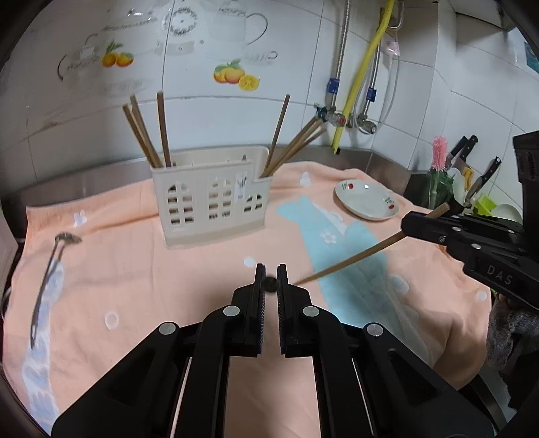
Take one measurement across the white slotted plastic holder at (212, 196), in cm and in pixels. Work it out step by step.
Actual size ~ 15.7 cm
Opposite edges: (208, 147), (221, 239)
Size in pixels = sqrt((221 - 208)**2 + (239 - 147)**2) = 93 px
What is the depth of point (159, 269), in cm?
27.9
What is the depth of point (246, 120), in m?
0.415
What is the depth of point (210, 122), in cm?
38.1
